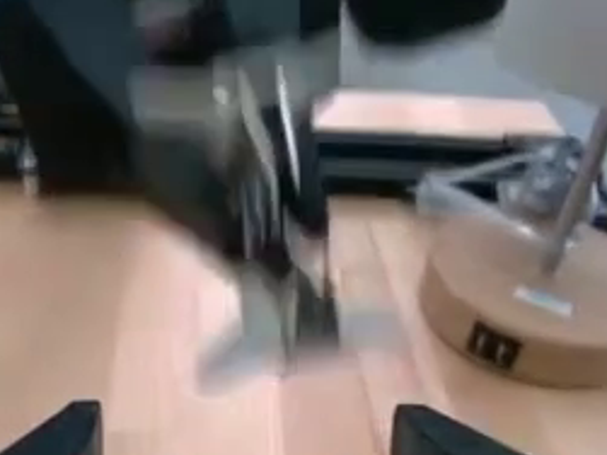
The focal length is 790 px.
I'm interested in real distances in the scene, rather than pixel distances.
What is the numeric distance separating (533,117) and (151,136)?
0.662 metres

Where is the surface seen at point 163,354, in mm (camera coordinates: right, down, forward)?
(-82, 74, 447)

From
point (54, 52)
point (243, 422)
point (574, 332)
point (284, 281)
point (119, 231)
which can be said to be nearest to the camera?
point (284, 281)

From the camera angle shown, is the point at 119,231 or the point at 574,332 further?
the point at 119,231

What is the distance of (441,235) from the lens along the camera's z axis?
529 millimetres

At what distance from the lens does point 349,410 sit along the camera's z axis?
1.418ft

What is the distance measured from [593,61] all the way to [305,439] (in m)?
0.223

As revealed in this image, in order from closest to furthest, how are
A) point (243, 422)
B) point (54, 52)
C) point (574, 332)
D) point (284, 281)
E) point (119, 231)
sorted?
1. point (284, 281)
2. point (54, 52)
3. point (243, 422)
4. point (574, 332)
5. point (119, 231)

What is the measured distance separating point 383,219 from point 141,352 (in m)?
0.234

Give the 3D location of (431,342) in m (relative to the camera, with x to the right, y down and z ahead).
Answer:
(0.076, 0.071, 0.491)

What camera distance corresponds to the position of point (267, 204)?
5.69 inches

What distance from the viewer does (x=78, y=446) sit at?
0.274 feet

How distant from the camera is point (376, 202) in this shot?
0.624m

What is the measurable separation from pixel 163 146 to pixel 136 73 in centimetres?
1.9

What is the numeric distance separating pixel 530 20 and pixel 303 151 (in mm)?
275

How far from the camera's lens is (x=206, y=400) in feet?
1.380

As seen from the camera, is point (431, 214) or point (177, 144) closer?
point (177, 144)

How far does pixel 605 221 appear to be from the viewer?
582 millimetres

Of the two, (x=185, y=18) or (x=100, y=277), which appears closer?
(x=185, y=18)

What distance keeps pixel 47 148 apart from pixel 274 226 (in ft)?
0.225

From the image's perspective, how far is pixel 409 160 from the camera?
649 millimetres

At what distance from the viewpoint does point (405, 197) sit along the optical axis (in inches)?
24.81

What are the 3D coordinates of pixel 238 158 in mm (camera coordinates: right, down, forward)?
(-13, -13, 149)
